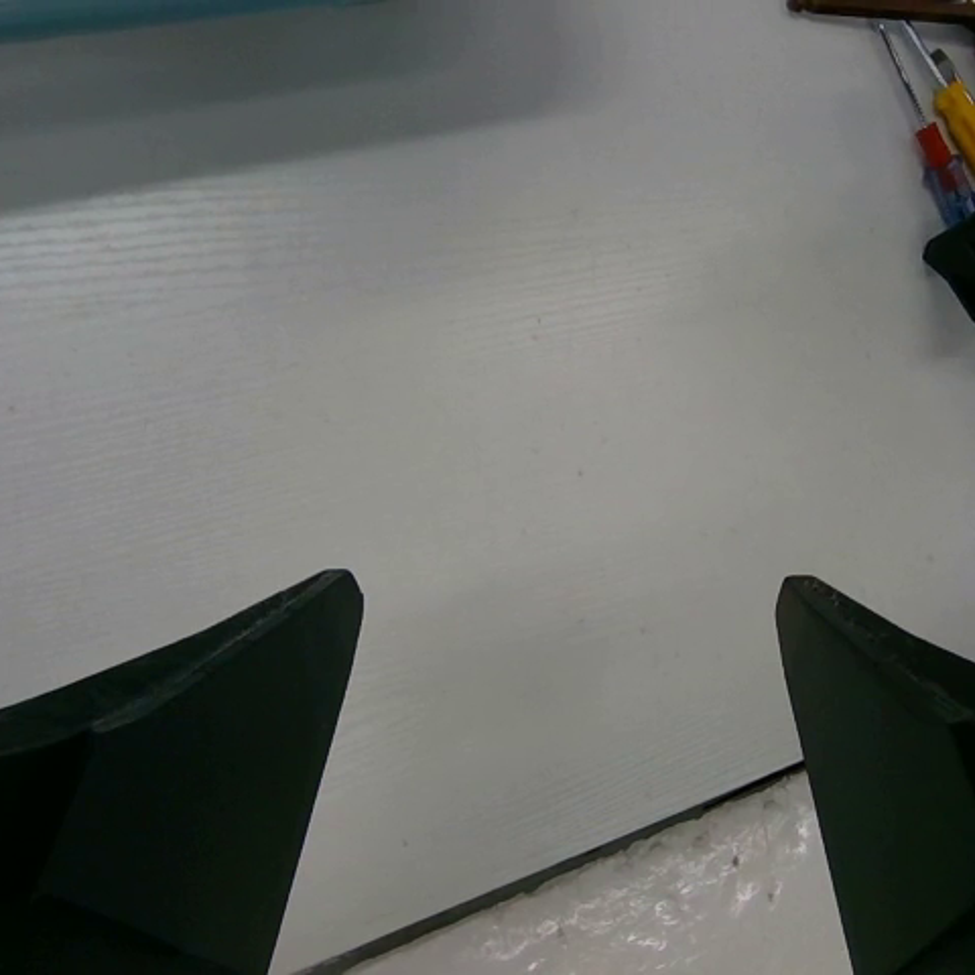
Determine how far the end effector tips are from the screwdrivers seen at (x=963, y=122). About 41.8 cm straight-line.
